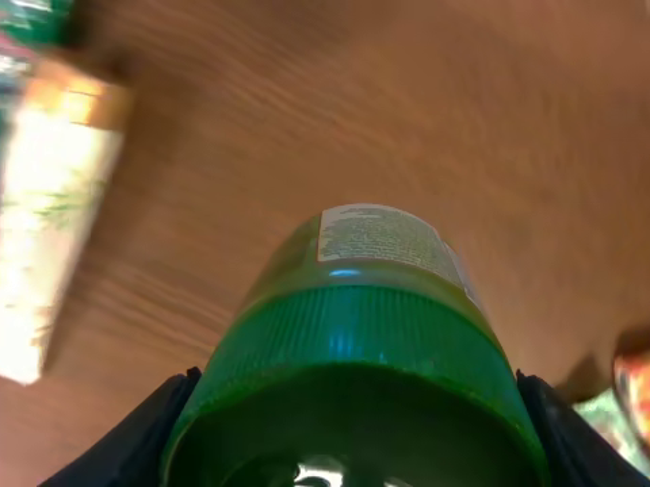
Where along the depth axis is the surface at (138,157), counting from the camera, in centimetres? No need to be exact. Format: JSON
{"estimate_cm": 28}

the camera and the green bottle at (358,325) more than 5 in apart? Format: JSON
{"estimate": false}

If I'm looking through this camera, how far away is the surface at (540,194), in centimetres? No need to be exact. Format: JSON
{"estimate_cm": 28}

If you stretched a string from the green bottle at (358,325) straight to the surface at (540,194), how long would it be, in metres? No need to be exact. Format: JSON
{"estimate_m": 0.25}

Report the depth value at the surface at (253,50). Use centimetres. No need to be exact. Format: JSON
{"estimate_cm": 27}

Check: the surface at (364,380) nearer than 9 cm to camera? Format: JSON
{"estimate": true}

